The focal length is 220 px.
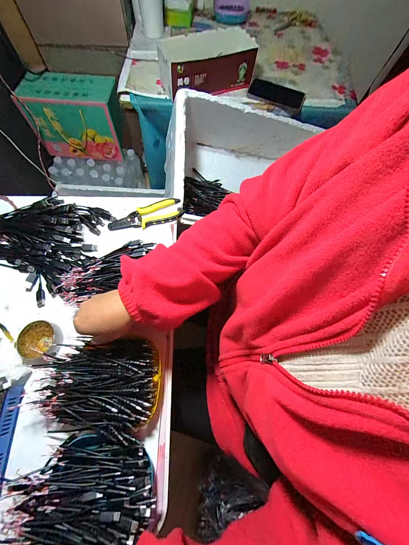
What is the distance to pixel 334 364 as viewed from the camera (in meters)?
0.206

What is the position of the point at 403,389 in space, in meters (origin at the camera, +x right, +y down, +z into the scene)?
(0.133, 0.078, 0.160)

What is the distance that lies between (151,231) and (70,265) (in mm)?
179

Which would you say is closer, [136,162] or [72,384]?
[72,384]

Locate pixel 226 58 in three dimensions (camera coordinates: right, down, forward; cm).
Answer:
(5.3, -55.9, 55.0)

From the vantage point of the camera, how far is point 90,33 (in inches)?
24.93

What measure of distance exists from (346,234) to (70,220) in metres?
0.493

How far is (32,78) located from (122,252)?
2.470 ft

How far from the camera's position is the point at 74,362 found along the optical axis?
0.340m

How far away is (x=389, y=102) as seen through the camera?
17.2cm

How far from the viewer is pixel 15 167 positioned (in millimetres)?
657

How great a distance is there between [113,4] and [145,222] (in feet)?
2.029

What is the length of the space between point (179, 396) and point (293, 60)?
1123 millimetres

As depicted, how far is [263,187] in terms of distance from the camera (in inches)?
10.85

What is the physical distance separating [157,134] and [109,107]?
8.72 inches

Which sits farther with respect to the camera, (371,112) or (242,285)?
(242,285)

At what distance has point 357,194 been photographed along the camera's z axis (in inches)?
7.05

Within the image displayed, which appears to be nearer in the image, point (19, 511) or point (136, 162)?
point (19, 511)

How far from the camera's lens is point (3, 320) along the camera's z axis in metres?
0.392

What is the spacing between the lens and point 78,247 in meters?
0.446

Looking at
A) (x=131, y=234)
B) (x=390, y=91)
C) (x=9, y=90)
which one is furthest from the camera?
(x=9, y=90)

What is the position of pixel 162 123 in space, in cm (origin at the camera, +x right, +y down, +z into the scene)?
(-13.7, -47.1, 66.1)

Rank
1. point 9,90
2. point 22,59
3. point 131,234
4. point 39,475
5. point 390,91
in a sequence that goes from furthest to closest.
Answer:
point 22,59, point 9,90, point 131,234, point 39,475, point 390,91
